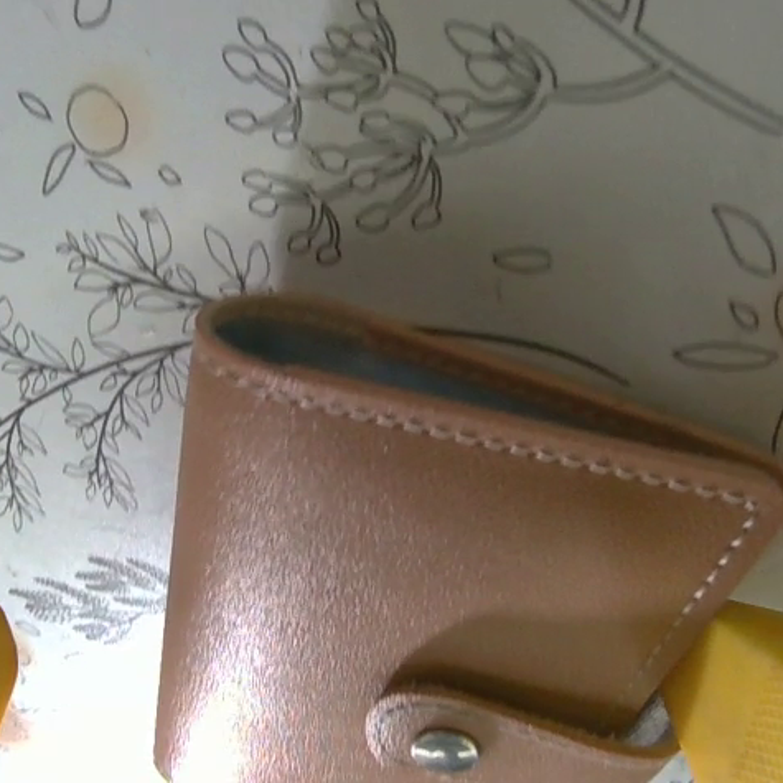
What's the range from the camera to the snapped-shut card holder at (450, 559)?
[A] 7.8 centimeters [B] 3.7 centimeters
-> A
Does the end effector need a leftward or rightward shift to align with the snapped-shut card holder?
[A] left [B] right
-> B
